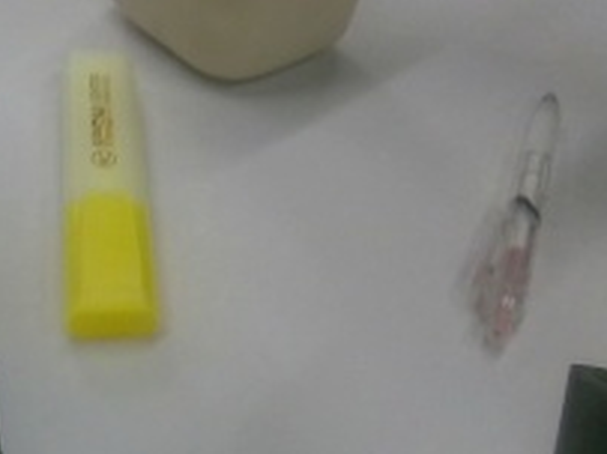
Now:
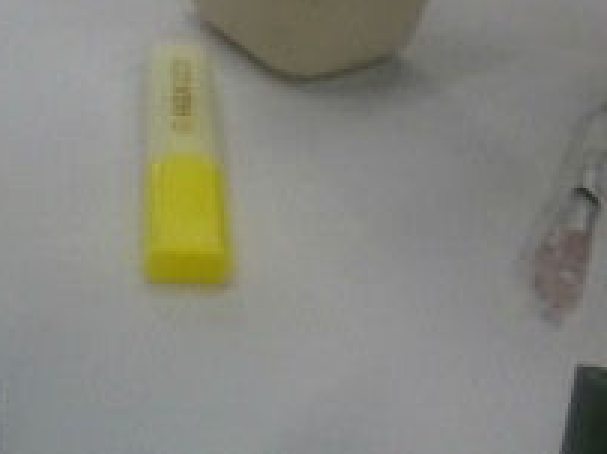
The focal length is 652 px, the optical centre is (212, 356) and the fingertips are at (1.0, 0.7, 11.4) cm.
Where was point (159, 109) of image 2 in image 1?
[77, 137]
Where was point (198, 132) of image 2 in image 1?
[119, 164]
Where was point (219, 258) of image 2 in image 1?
[145, 314]
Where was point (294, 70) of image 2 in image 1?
[223, 73]
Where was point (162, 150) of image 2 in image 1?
[82, 188]
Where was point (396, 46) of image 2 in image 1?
[330, 40]
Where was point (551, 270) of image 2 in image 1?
[492, 294]
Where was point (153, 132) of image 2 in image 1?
[72, 166]
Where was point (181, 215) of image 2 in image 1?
[103, 267]
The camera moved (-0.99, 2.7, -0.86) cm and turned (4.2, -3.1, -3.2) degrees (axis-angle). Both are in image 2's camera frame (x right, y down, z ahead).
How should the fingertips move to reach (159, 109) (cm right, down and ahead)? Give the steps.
Match in image 1: (77, 137)
Lens distortion: small
With the camera's turn undone = (77, 137) rotated by (-4.2, 3.1, 3.2) degrees = (127, 185)
Shift in y = 185 - 109 = 76 px
Pixels from centre = 185 - 356 = -171 px
Depth = (focal length × move down - pixels from centre × move ahead) / shift = (652 × 2.7 - (-171) × (-0.86)) / 76 = (1760.4 - 147.06) / 76 = 1613.34 / 76 = 21.2 cm
Right of the camera = (x - centre x) × depth / focal length = (159 - 212) × 21.2 / 652 = -1.7 cm
Down from the camera = (y - centre y) × depth / focal length = (109 - 356) × 21.2 / 652 = -8.0 cm
Offset = (right, down, depth) - fingertips = (-1.7, -8.0, 21.2) - (1.0, 0.7, 11.4) = (-2.7, -8.7, 9.8) cm
Would closing now pinch that exact spot? no
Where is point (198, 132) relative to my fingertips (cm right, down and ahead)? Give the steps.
Match in image 1: (119, 164)
Lens distortion: small
With the camera's turn undone = (119, 164) rotated by (-4.2, 3.1, 3.2) degrees = (165, 212)
Shift in y = 212 - 132 = 80 px
Pixels from centre = 212 - 356 = -144 px
Depth = (focal length × move down - pixels from centre × move ahead) / shift = (652 × 2.7 - (-144) × (-0.86)) / 80 = (1760.4 - 123.84) / 80 = 1636.56 / 80 = 20.5 cm
Right of the camera = (x - centre x) × depth / focal length = (198 - 212) × 20.5 / 652 = -0.4 cm
Down from the camera = (y - centre y) × depth / focal length = (132 - 356) × 20.5 / 652 = -7.0 cm
Offset = (right, down, depth) - fingertips = (-0.4, -7.0, 20.5) - (1.0, 0.7, 11.4) = (-1.4, -7.7, 9.1) cm
Would closing now pinch that exact spot? no
